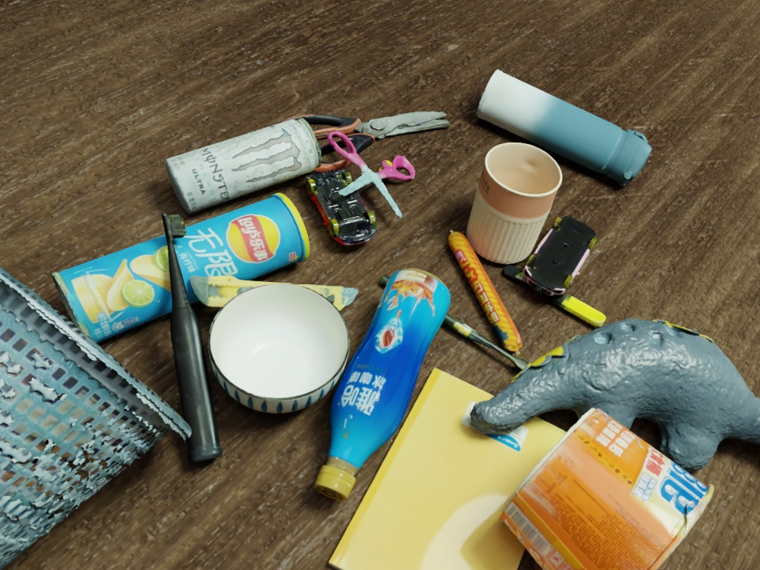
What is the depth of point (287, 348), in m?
0.61
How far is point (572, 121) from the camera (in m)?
0.88
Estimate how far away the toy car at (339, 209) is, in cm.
77.3
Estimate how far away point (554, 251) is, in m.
0.79
